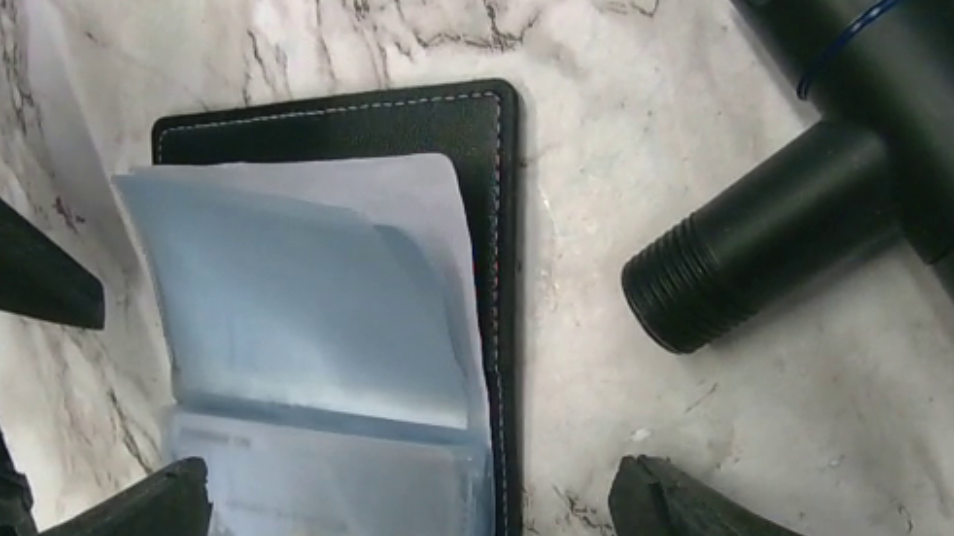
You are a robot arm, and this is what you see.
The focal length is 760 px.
left shift needed to align gripper with the black T-shaped metal cylinder near [935, 142]?
A. Yes
B. No
Answer: B
Is the gripper pointing at the black card holder near [465, 123] tightly enough, meaning within 2 cm?
A. Yes
B. No
Answer: B
From the tips of the fingers, how far forward along the approach axis is the black card holder near [465, 123]?
A. 23.0 cm
B. 2.7 cm
C. 11.3 cm
D. 5.6 cm
Answer: D
Checking: how far is the black T-shaped metal cylinder near [935, 142] from my camera right now?
A. 35.3 cm
B. 9.8 cm
C. 23.1 cm
D. 15.1 cm
Answer: B
